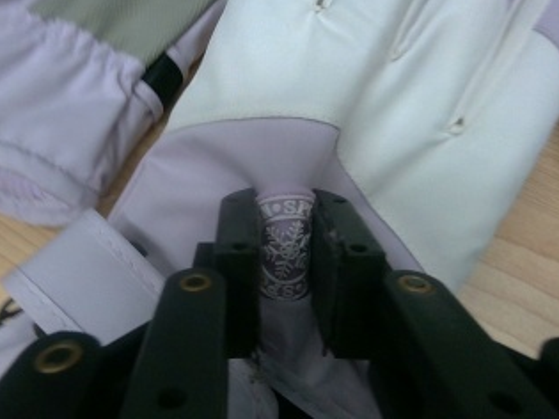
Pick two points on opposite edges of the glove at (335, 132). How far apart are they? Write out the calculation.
Real size ≈ 10.3 cm
Edges: (204, 56), (496, 227)
Size in pixels = √((496 − 204)² + (227 − 56)²) = 338 px
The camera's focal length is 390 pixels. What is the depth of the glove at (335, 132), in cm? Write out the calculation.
Distance from the camera = focal length × real size / size in pixels = 390 × 10.3 / 338 = 11.9 cm
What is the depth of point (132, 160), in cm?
15.3
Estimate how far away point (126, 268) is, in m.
0.089
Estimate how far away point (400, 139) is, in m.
0.116
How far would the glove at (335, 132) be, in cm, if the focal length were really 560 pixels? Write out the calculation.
Distance from the camera = focal length × real size / size in pixels = 560 × 10.3 / 338 = 17.1 cm
